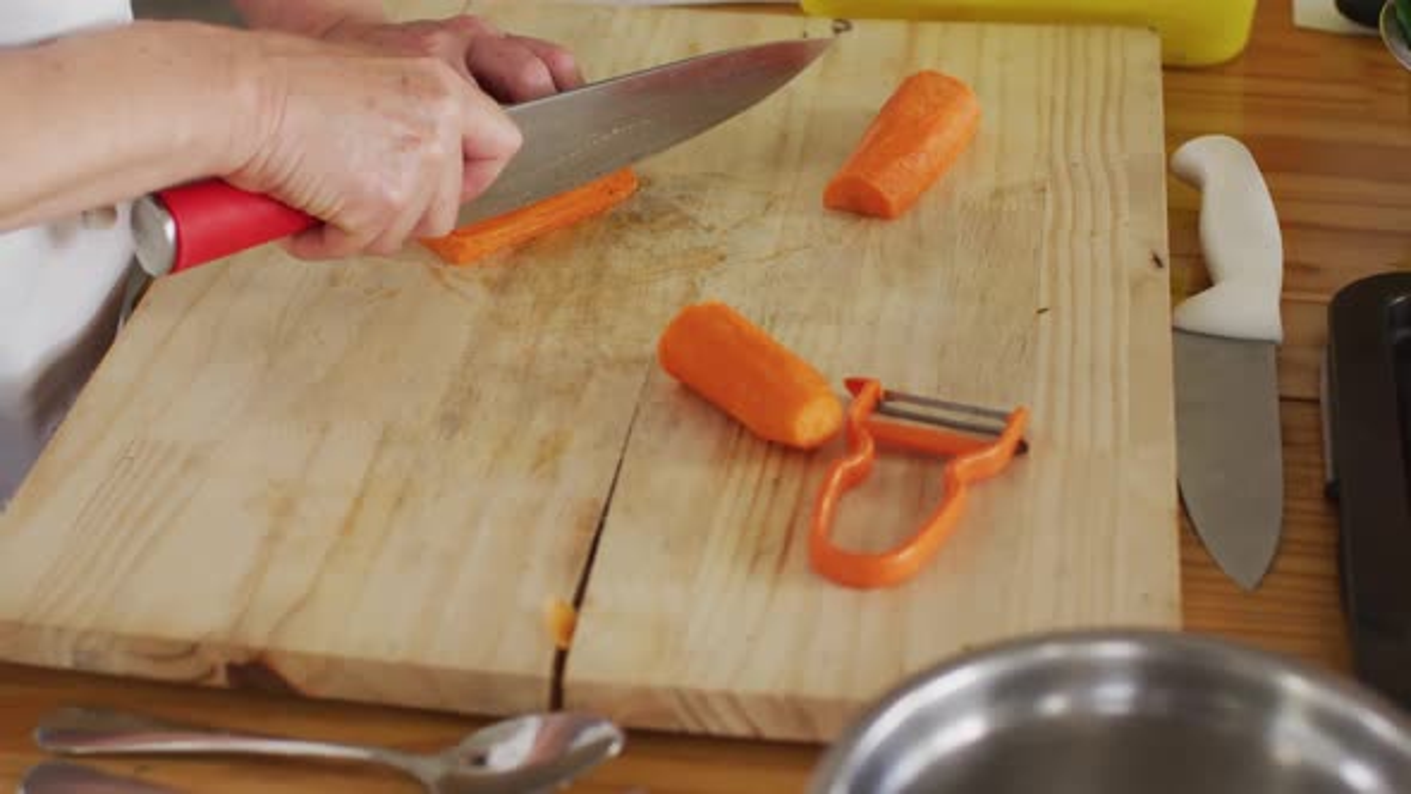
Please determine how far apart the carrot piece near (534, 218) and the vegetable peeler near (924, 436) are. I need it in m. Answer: 0.232 m
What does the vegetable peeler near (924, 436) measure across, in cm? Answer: 6.9 cm
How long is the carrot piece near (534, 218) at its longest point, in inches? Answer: 3.7 in
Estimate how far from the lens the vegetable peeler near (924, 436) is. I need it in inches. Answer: 46.6 in
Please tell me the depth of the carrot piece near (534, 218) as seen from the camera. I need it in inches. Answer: 52.0 in
